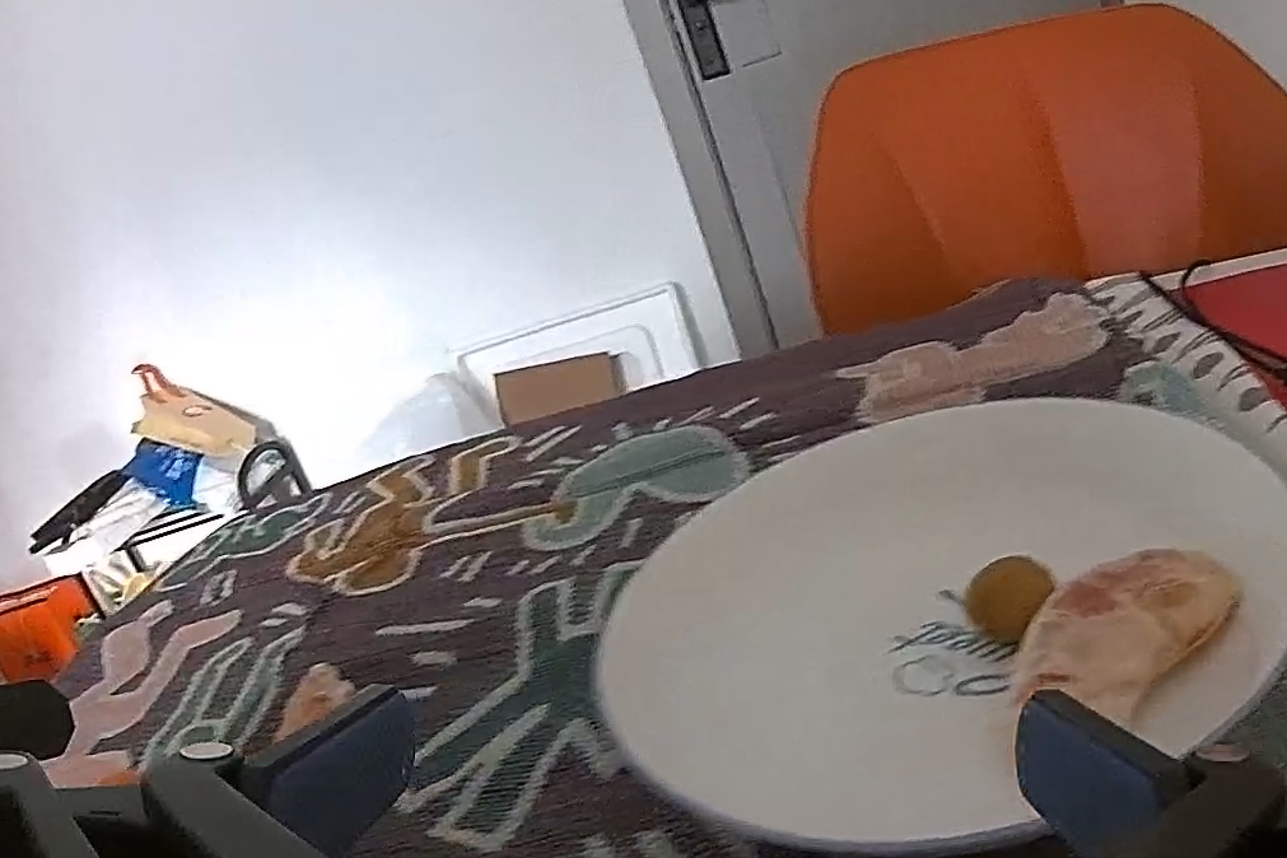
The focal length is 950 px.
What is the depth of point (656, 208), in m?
1.73
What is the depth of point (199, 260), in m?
1.81
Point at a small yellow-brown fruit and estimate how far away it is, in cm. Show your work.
Position in the image: (1010, 595)
Edge pixels: (981, 632), (1031, 558)
Apparent size = √((1031 − 981)² + (632 − 558)²) = 89 px
Actual size ≈ 2.6 cm
Depth = focal length × actual size / apparent size = 950 × 2.6 / 89 = 27.8 cm
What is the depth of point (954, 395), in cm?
43.4
